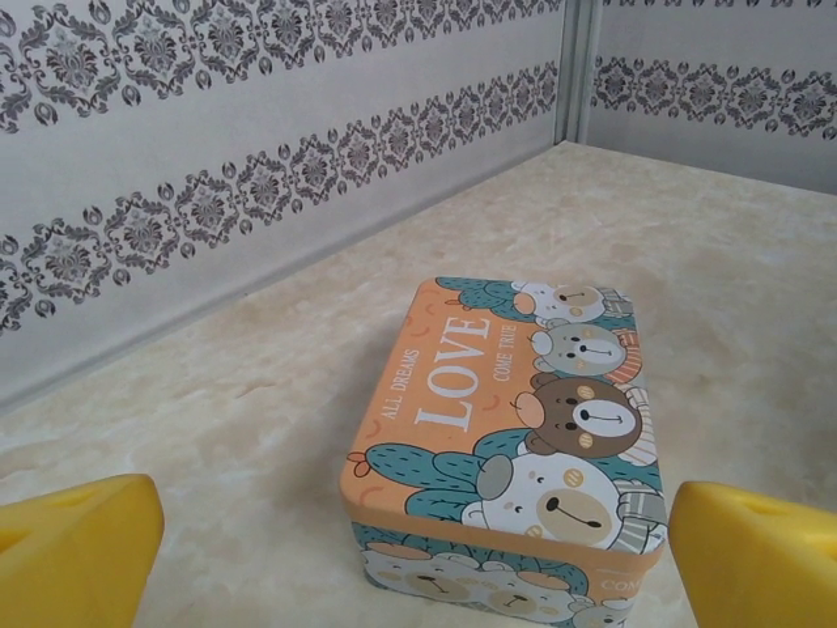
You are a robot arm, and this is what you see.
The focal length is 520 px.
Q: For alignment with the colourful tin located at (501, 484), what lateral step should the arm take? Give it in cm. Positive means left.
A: -3.5
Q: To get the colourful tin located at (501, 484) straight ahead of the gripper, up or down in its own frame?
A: down
